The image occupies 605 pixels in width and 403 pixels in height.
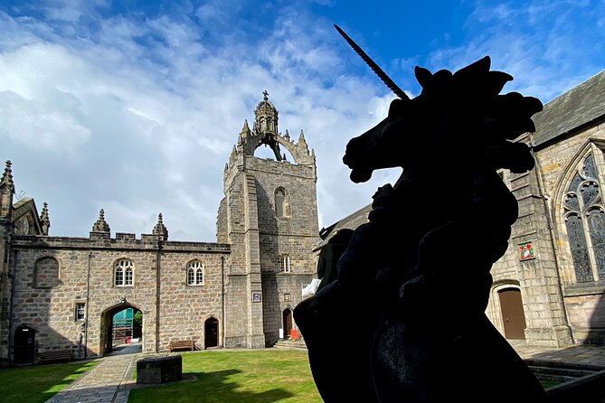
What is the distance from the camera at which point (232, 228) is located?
104 feet

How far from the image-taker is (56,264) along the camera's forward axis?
25734 mm

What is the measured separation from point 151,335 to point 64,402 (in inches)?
694

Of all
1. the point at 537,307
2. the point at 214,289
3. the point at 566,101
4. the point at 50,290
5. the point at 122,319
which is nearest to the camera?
the point at 537,307

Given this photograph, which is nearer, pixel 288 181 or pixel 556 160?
pixel 556 160

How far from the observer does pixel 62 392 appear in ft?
39.2

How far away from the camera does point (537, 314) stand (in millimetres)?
13625

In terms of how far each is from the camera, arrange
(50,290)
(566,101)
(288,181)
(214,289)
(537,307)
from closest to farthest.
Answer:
(537,307), (566,101), (50,290), (214,289), (288,181)

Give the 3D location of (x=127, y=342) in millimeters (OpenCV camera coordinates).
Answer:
(-20051, 16259, 46094)

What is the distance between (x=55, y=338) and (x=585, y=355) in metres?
27.0

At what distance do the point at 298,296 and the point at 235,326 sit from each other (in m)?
5.65

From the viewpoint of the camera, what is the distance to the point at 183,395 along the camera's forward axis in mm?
10281

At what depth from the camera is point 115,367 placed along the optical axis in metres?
18.8

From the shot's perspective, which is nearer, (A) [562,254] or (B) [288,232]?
(A) [562,254]

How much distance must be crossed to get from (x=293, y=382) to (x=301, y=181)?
25.5 metres

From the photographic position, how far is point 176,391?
10883 mm

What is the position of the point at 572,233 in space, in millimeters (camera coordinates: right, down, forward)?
(10014, 1189, 14859)

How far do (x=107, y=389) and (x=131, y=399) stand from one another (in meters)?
2.65

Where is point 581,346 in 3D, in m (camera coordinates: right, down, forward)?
(8.95, 4.66, 12.89)

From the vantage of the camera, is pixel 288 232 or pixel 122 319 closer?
pixel 288 232

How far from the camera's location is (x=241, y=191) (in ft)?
108

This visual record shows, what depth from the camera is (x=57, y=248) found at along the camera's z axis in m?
25.9

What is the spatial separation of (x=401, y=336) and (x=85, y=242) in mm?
28776
